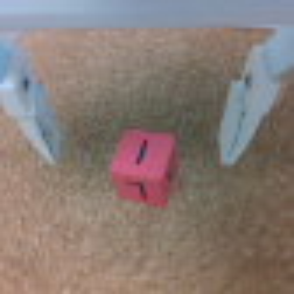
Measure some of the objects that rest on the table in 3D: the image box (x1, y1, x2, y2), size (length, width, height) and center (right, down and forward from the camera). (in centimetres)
1. red cube: [108, 130, 178, 206]; [3.6, 3.6, 3.6]; [0.0, 1.5, 24.4] cm

